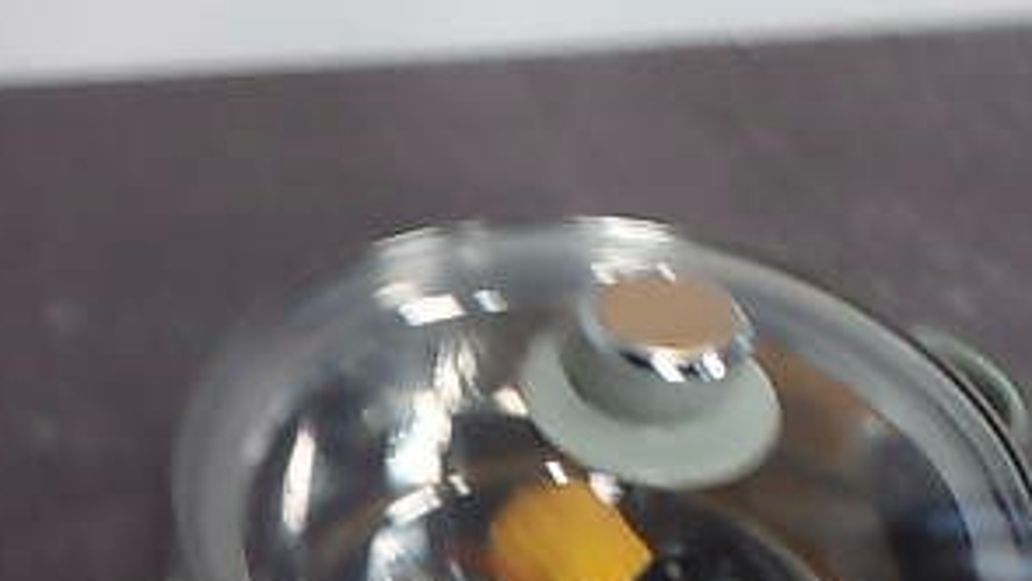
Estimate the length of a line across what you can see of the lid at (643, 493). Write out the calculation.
Actual size ≈ 23.6 cm
Endpoints: (181, 519), (1022, 473)
Size in the image = √((1022 - 181)² + (519 - 473)²) = 842 px
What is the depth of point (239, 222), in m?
0.735
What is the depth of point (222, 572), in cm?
38.5
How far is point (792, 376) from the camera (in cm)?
51.4
